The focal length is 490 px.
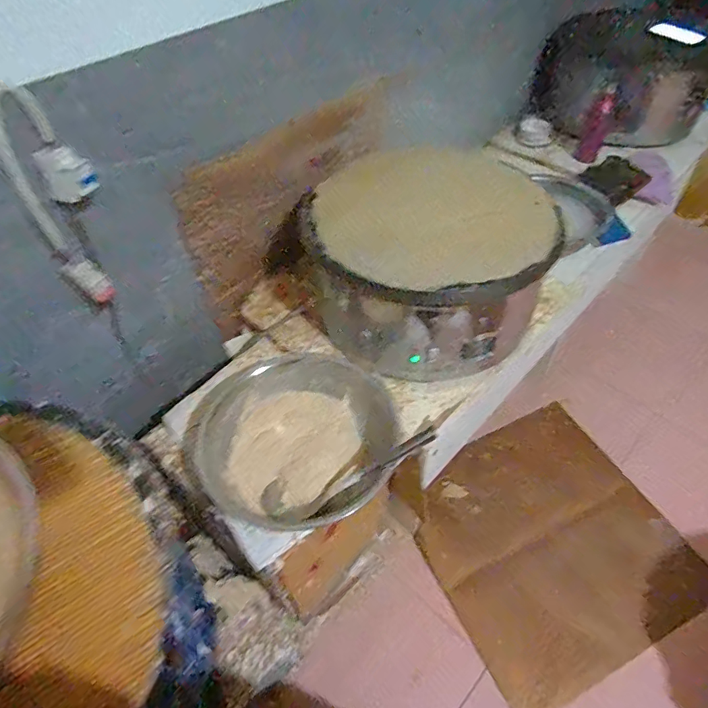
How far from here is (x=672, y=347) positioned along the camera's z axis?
2.11 metres

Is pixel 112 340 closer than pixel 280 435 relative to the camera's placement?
No

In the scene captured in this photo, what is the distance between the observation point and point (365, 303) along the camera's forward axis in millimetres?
1024

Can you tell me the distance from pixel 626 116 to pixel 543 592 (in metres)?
1.53

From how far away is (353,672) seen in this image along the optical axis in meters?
1.27

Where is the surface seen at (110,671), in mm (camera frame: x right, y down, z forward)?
(-278, 362, 555)

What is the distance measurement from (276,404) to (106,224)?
499 mm

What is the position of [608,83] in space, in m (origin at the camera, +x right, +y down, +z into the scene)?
(0.844, -0.897, 1.615)

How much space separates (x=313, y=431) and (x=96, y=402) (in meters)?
0.55

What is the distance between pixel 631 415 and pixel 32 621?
7.503 feet

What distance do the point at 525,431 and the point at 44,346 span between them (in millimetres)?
1396

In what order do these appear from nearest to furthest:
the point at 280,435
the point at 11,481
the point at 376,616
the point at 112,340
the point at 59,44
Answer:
the point at 11,481 < the point at 59,44 < the point at 280,435 < the point at 112,340 < the point at 376,616

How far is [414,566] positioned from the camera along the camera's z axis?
4.816ft

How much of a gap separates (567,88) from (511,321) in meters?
1.07

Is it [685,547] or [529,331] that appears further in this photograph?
[685,547]

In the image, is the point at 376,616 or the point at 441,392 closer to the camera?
the point at 441,392

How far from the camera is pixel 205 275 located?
1.20 meters

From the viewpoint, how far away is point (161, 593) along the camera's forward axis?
2.144ft

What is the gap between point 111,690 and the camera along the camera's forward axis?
54.5 cm

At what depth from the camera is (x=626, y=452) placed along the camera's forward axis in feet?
6.60

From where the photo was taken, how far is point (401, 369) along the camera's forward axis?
3.578 feet

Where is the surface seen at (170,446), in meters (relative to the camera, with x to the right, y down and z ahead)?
(-0.397, 0.199, 1.052)

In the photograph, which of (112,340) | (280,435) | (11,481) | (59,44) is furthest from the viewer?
(112,340)
